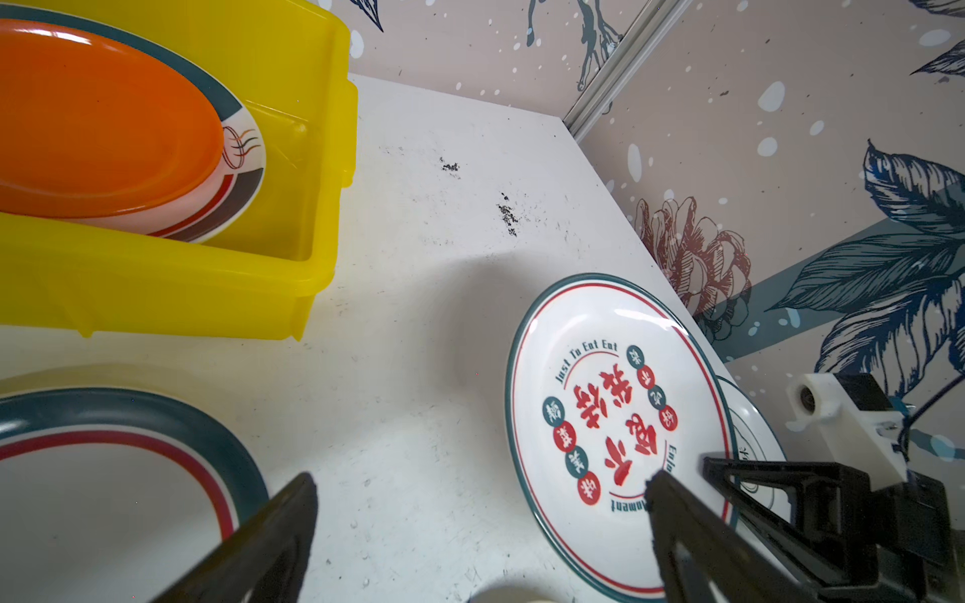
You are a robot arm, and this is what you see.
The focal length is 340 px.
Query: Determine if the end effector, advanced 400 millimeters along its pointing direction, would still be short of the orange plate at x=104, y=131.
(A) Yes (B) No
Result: B
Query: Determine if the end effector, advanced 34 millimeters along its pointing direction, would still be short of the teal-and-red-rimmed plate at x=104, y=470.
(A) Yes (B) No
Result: A
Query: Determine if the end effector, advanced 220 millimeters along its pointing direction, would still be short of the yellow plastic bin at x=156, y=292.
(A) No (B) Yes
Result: A
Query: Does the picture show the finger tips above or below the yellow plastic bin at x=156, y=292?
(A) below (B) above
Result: A
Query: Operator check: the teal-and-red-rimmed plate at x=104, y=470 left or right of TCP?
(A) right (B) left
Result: B
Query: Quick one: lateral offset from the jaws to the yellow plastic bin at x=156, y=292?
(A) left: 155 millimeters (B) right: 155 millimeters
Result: A
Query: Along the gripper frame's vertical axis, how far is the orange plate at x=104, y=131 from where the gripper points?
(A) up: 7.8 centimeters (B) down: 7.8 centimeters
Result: A
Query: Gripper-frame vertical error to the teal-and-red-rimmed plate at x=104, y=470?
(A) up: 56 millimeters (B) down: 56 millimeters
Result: B
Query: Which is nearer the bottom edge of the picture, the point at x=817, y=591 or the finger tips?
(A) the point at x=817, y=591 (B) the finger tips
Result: A
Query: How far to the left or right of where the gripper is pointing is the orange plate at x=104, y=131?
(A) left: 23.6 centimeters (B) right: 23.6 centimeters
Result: A
